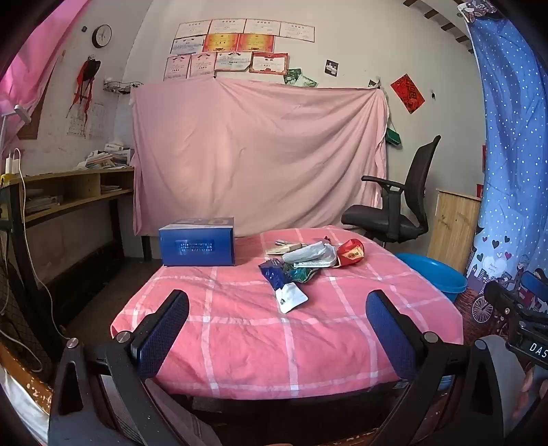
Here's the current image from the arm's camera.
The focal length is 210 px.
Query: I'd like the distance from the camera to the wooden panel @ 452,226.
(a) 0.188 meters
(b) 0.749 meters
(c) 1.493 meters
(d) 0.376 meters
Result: (b) 0.749 meters
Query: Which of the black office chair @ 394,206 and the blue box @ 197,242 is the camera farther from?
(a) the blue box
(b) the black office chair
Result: (b) the black office chair
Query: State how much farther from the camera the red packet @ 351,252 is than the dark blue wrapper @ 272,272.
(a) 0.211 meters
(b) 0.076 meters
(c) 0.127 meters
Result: (b) 0.076 meters
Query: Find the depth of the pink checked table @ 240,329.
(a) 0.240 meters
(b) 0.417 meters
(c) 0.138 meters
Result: (a) 0.240 meters
